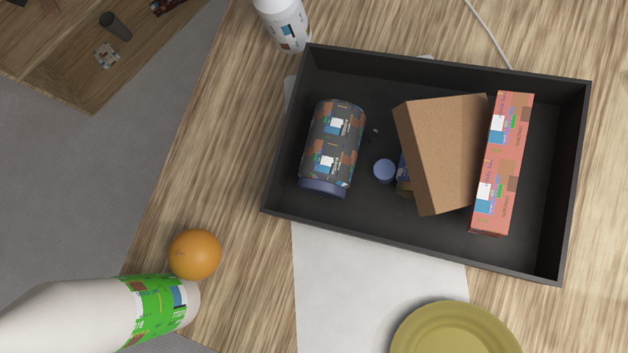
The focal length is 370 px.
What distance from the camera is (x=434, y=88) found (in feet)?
1.886

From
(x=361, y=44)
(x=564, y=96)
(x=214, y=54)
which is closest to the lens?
(x=564, y=96)

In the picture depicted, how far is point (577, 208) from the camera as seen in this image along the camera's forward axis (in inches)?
19.95

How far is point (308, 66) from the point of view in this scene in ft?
1.860

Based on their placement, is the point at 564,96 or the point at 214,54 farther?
the point at 214,54

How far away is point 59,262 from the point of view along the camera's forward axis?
4.414 ft

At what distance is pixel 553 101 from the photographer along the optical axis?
526 mm

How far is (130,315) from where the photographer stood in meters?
0.421

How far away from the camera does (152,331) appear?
0.471 metres

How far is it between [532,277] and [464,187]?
0.134m

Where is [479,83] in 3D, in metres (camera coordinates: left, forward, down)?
(-0.236, 0.531, -0.133)

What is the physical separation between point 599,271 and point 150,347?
124.9 cm

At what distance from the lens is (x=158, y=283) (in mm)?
499

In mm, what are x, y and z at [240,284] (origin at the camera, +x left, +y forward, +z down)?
(113, 573, 167)

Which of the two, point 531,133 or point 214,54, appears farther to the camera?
point 214,54

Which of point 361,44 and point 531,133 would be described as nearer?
point 531,133

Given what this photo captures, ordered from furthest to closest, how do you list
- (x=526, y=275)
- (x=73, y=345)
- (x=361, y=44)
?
(x=361, y=44)
(x=526, y=275)
(x=73, y=345)

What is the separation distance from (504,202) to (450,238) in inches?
5.57

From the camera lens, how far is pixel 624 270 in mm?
482

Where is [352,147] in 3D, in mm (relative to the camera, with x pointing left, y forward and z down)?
(-53, 518, -41)

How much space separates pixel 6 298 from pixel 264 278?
1.344 meters

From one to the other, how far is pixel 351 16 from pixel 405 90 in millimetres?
166

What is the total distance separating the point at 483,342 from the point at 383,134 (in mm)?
319
